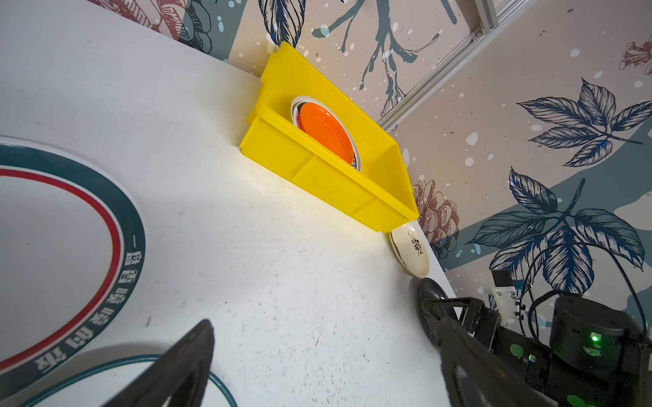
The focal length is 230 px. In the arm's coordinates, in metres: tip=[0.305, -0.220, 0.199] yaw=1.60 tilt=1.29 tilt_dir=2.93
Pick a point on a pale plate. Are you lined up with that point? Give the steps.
Pale plate: at (71, 225)
Where the gripper would land if lowered straight down: (186, 382)
Error right in the picture: about -0.130 m
Error up in the picture: about 0.094 m
Picture right, in the arm's axes = (cos(yaw), sin(yaw)) = (cos(1.60), sin(1.60)) = (-0.029, 1.000)
Picture up, in the arm's axes = (-sin(yaw), cos(yaw)) = (-1.000, -0.029)
Move = error right * picture right + error up * picture up = -0.130 * (-0.029, 1.000) + 0.094 * (-1.000, -0.029) = (-0.090, -0.133) m
New position = tip + move = (0.305, -0.220) + (-0.090, -0.133) = (0.215, -0.353) m
Distance to move = sqrt((-0.090)^2 + (-0.133)^2) = 0.161 m
Lined up (within 0.02 m)? 0.161 >= 0.02, so no
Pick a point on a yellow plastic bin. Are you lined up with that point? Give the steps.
Yellow plastic bin: at (372, 194)
Where the gripper would land if lowered straight down: (186, 382)
Error right in the picture: about 0.197 m
Error up in the picture: about 0.260 m
Picture right, in the arm's axes = (cos(yaw), sin(yaw)) = (cos(1.60), sin(1.60)) = (-0.029, 1.000)
Picture up, in the arm's axes = (-sin(yaw), cos(yaw)) = (-1.000, -0.029)
Move = error right * picture right + error up * picture up = 0.197 * (-0.029, 1.000) + 0.260 * (-1.000, -0.029) = (-0.266, 0.189) m
New position = tip + move = (0.305, -0.220) + (-0.266, 0.189) = (0.039, -0.031) m
Distance to move = sqrt((-0.266)^2 + 0.189^2) = 0.326 m
Lined up (within 0.02 m)? 0.326 >= 0.02, so no
